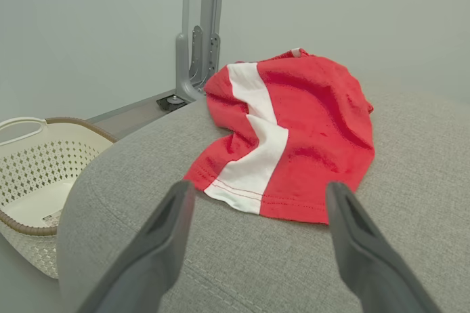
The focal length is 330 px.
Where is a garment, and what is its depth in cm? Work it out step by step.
Position in the image: (290, 101)
Edges: (213, 117), (373, 152)
Size in the image = √((373 − 213)² + (152 − 117)²) = 164 px
Actual size ≈ 15.8 cm
Depth = focal length × actual size / size in the image = 330 × 15.8 / 164 = 31.8 cm
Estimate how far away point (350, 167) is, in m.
0.280
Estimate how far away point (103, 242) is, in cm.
26.6
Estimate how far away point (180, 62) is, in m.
0.912
